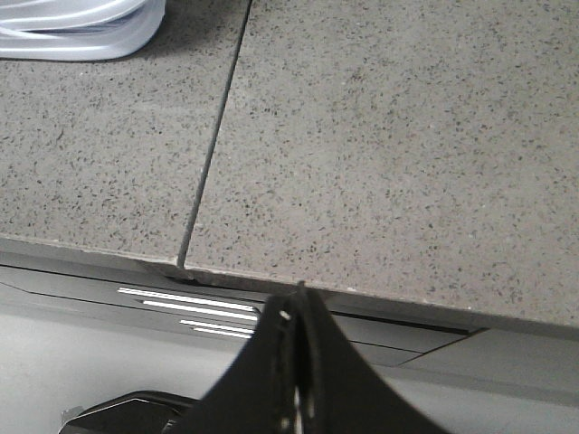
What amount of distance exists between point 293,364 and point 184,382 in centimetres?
99.1

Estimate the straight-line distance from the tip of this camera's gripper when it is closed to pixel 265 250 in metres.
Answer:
0.138

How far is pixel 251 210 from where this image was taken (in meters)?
0.264

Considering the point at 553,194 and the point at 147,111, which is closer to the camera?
the point at 553,194

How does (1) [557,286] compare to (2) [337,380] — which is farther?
(1) [557,286]

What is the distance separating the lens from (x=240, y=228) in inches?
10.24

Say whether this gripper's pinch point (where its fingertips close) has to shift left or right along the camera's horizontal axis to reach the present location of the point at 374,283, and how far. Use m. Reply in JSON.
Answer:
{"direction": "right", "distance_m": 0.045}

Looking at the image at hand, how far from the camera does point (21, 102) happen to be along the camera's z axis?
12.10 inches

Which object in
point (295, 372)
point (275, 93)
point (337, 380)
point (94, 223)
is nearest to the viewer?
point (337, 380)

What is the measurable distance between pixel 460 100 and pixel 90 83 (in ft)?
0.810

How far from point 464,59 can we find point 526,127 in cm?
6.1

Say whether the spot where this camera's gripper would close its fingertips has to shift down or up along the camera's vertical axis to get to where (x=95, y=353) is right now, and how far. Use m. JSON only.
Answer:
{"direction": "down", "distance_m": 0.302}

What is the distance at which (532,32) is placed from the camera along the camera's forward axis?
301 mm

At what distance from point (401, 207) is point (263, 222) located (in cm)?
8.0

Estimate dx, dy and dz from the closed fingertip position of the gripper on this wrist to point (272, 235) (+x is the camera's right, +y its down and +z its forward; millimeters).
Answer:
(-11, -15, 141)

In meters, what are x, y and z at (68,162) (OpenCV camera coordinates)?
(-0.139, -0.028, 0.286)

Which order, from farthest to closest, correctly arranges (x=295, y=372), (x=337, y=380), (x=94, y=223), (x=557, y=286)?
(x=94, y=223) > (x=557, y=286) > (x=295, y=372) > (x=337, y=380)

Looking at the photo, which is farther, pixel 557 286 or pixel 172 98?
pixel 172 98

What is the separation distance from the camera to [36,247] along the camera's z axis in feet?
0.899

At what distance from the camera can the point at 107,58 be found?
0.310 meters

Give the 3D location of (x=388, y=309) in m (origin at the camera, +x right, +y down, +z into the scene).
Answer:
(0.059, 0.060, 0.260)

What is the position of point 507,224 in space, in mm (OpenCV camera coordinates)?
(123, 10, 250)

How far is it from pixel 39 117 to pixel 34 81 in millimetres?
31

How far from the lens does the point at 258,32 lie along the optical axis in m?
0.316

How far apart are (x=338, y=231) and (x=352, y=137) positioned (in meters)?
0.063

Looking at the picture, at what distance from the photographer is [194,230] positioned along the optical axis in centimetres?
26.2

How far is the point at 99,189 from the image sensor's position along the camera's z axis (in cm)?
27.7
